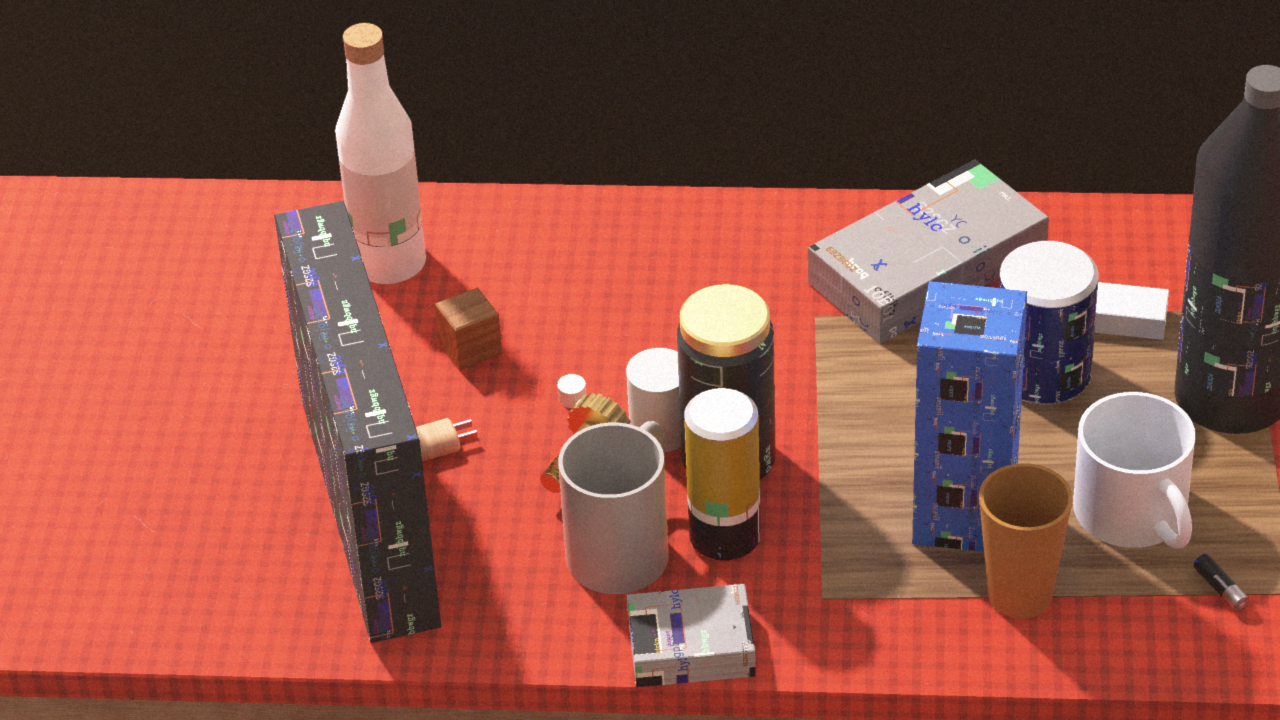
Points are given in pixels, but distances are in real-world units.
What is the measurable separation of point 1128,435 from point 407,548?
55.1 centimetres

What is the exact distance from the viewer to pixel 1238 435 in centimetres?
259.6

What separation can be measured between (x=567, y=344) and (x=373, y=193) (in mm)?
194

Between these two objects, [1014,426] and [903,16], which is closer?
[1014,426]

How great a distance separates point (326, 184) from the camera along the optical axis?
9.355ft

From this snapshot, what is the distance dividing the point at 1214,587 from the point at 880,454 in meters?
0.279

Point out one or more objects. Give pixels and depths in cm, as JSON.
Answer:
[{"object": "can", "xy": [723, 474], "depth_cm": 245.5}]

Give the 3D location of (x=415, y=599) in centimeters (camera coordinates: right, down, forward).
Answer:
(-16.2, 17.2, 245.8)

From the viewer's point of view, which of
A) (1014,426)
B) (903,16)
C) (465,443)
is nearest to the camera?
(1014,426)

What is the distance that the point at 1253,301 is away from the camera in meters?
2.503

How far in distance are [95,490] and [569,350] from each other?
0.386 meters

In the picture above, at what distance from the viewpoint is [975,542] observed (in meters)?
2.512

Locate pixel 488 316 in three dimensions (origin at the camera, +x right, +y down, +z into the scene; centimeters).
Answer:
(-11.8, -3.4, 266.0)

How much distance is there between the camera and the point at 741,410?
244.7 cm

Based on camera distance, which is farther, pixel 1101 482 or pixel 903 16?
pixel 903 16

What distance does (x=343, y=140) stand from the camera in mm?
2671

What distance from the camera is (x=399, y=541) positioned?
241.4 cm

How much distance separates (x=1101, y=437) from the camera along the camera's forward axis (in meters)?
2.544
